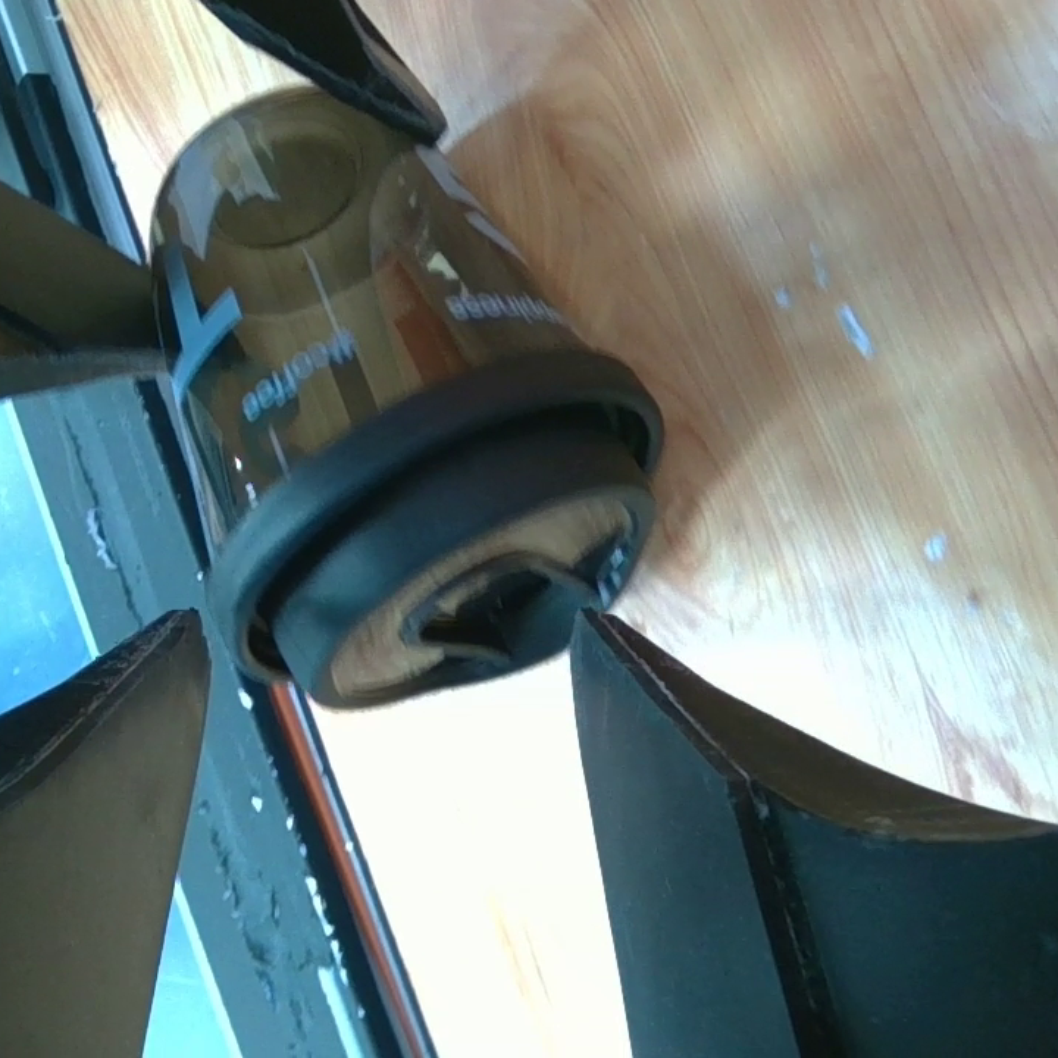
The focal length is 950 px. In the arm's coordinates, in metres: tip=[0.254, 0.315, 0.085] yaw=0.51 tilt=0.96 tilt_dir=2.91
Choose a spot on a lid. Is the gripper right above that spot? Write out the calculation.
Lid: at (432, 531)
Where the gripper would land: (399, 629)
Error right in the picture: about 0.007 m
Error up in the picture: about 0.018 m
Picture right, in the arm's axes = (cos(yaw), sin(yaw)) = (cos(0.51), sin(0.51)) = (0.873, 0.488)
Picture up, in the arm's axes = (-sin(yaw), cos(yaw)) = (-0.488, 0.873)
Move = error right * picture right + error up * picture up = 0.007 * (0.873, 0.488) + 0.018 * (-0.488, 0.873) = (-0.003, 0.019) m
New position = tip + move = (0.254, 0.315) + (-0.003, 0.019) = (0.251, 0.334) m
Distance to move = sqrt((-0.003)^2 + 0.019^2) = 0.019 m
Lined up (within 0.02 m)? 0.019 < 0.02, so yes
